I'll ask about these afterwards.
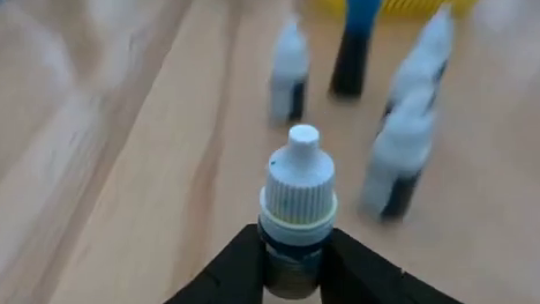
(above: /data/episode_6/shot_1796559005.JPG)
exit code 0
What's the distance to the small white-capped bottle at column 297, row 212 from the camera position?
Somewhere near 8 cm.
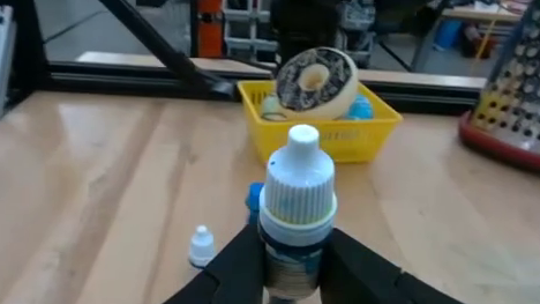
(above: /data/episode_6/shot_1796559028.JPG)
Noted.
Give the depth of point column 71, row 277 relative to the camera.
Around 24 cm.
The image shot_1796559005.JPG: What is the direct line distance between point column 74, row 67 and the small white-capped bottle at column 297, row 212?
Roughly 22 cm.
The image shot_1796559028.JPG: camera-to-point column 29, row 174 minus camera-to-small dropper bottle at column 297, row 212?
Point column 29, row 174 sits 25 cm further back.
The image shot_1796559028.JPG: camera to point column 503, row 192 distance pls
I'd estimate 39 cm.
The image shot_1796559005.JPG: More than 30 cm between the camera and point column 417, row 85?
No
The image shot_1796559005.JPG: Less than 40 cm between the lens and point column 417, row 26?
Yes
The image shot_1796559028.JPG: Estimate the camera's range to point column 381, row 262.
I'd say 8 cm.
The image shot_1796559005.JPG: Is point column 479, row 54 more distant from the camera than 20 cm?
Yes
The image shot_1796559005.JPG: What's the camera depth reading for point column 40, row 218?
Close to 14 cm.
